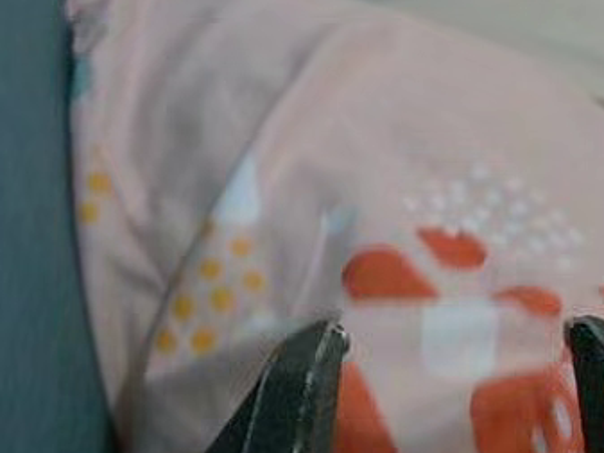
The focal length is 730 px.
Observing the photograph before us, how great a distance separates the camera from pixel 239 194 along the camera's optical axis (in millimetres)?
266

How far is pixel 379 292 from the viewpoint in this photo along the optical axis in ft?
0.687

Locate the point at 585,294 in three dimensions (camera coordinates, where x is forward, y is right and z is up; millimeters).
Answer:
(215, 86, -21)

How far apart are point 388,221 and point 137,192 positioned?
110mm

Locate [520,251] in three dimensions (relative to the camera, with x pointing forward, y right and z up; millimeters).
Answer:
(232, 71, -8)

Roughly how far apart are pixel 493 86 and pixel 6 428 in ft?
0.808

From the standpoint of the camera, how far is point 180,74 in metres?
0.339

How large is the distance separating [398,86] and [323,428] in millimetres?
248

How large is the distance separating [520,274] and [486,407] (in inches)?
2.62

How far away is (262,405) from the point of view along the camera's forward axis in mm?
87

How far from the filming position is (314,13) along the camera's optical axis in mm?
376

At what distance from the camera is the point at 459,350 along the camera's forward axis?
0.179m

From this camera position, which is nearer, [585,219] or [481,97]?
[585,219]

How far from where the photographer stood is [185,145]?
30.6 cm

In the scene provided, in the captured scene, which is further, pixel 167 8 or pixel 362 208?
pixel 167 8

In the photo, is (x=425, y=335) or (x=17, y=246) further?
(x=17, y=246)

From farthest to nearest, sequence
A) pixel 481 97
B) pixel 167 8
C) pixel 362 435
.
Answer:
pixel 167 8 > pixel 481 97 > pixel 362 435

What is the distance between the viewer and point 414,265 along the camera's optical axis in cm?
22.1

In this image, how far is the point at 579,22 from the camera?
29.03 inches

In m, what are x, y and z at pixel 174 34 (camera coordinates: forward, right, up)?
(0.362, -0.060, 0.092)

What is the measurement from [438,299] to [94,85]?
20.4 cm

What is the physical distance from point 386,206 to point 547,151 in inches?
3.51

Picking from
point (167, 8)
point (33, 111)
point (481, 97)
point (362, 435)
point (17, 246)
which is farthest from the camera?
point (167, 8)
